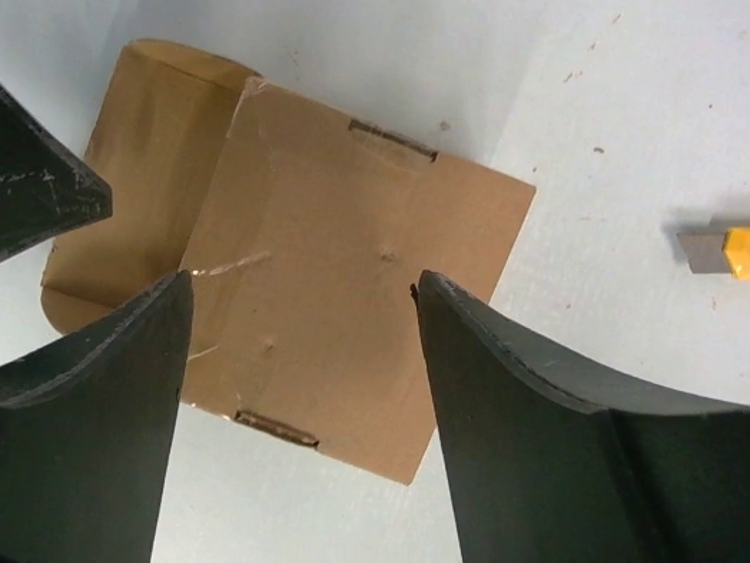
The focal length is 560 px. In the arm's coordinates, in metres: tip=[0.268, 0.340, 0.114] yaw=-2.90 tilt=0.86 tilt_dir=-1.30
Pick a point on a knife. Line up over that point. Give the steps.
Knife: at (724, 251)
Where the gripper would land: (309, 270)
Offset right in the image ≈ 0.173 m
Offset up in the image ≈ 0.001 m
Image right, in the arm's axes = (cos(yaw), sin(yaw)) = (cos(-2.90), sin(-2.90)) = (-0.971, -0.239)
Image up, in the arm's axes = (-sin(yaw), cos(yaw)) = (0.239, -0.971)
Move = offset right × image right + offset up × image up = 0.173 × (-0.971, -0.239) + 0.001 × (0.239, -0.971) = (-0.168, -0.042) m
Goal = tip + move = (0.268, 0.340) + (-0.168, -0.042) = (0.100, 0.298) m
Distance to move = √((-0.168)² + (-0.042)²) = 0.173 m
Lined up already (within 0.02 m)? 0.173 ≥ 0.02, so no
